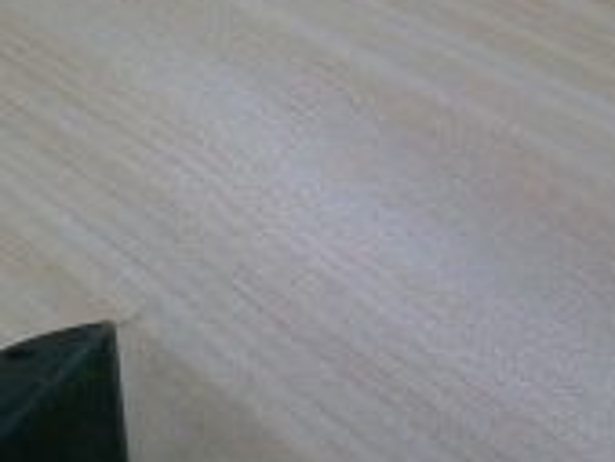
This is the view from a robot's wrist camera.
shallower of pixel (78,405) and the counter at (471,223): pixel (78,405)
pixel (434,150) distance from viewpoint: 4.9 inches
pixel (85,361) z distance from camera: 3.0 inches
